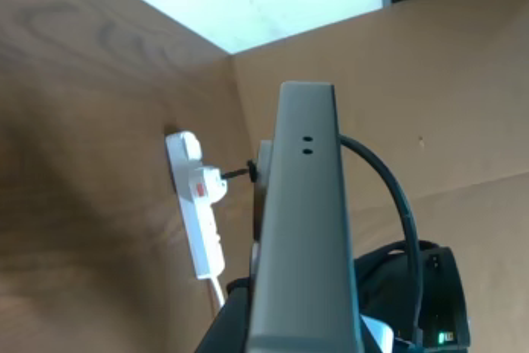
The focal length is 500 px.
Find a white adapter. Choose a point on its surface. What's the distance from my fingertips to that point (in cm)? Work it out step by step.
Where the fingertips would meet: pixel (284, 315), depth ≈ 9.5 cm
White adapter: pixel (199, 183), depth ≈ 66.7 cm
Forward = object depth − fingertip depth = 66.7 − 9.5 = 57.2 cm
Right of the fingertips ≈ -12.0 cm
Down from the fingertips ≈ 2.4 cm
Distance = √(forward² + right² + down²) = √(57.2² + (-12.0)² + 2.4²) = 58.5 cm
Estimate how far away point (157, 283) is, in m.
0.58
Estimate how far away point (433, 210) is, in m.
1.01
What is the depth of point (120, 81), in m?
0.61
